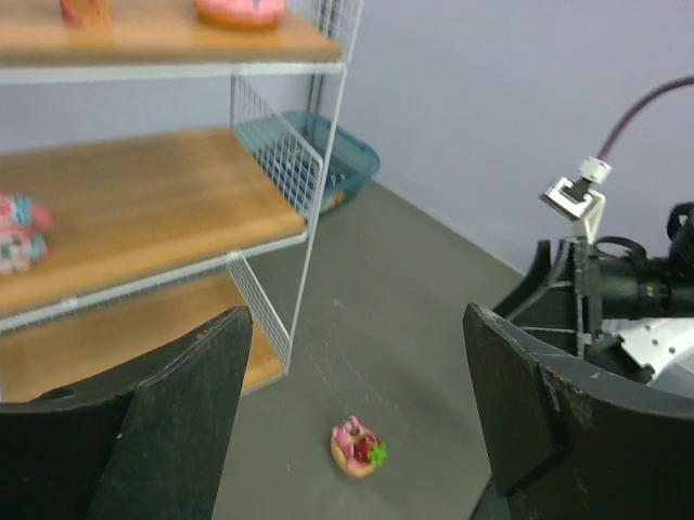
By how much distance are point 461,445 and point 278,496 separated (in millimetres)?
238

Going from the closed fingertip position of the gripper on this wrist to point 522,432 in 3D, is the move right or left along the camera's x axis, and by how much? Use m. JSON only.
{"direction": "right", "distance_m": 0.037}

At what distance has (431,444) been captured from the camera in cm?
53.6

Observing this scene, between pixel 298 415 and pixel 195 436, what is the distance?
17.84 inches

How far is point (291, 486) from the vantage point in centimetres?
46.7

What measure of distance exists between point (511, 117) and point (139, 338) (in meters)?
0.694

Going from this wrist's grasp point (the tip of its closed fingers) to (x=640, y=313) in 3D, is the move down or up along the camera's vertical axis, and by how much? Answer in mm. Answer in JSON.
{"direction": "down", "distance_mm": 28}

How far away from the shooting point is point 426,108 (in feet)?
2.787

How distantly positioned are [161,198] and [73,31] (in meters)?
0.179

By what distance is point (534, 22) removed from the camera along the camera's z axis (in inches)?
26.13

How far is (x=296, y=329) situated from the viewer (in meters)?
0.615

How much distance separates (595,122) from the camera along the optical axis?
672 millimetres

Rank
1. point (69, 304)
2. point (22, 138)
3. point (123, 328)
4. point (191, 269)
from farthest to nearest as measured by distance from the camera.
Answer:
point (22, 138), point (123, 328), point (191, 269), point (69, 304)

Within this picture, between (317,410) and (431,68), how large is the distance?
2.124ft

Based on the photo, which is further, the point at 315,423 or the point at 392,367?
the point at 392,367

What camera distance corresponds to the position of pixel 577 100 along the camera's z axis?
674mm

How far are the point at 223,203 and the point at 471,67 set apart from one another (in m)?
0.576

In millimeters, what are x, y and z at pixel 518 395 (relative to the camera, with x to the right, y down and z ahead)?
(38, 31, 97)

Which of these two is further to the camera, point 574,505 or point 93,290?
point 93,290

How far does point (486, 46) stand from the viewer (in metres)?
0.723

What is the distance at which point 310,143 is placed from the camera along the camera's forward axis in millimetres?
940

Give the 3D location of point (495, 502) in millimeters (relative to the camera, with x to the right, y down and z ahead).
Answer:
(170, 289, 502)

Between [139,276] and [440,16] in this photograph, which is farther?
[440,16]

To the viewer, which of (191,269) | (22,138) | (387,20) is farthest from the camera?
(387,20)

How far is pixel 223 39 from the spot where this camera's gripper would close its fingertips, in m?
0.196

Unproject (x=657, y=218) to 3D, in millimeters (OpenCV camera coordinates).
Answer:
(492, -68, 675)

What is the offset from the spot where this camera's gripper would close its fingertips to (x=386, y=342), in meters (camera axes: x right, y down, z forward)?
(0.050, 0.103, 0.483)
